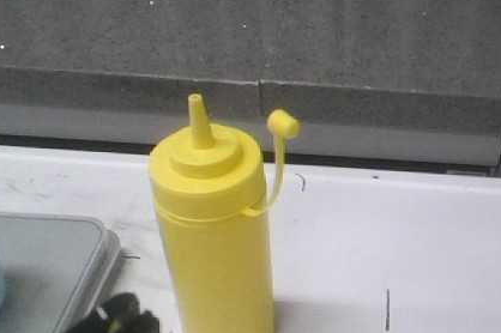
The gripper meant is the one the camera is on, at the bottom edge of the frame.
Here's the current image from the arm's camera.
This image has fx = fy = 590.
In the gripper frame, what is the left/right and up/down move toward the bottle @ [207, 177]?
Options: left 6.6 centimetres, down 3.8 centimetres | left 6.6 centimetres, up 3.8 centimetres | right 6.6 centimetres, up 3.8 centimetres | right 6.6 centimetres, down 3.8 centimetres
left 6.6 centimetres, down 3.8 centimetres
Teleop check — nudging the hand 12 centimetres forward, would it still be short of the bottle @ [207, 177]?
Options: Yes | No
Yes
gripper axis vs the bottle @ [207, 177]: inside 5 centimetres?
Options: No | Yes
No
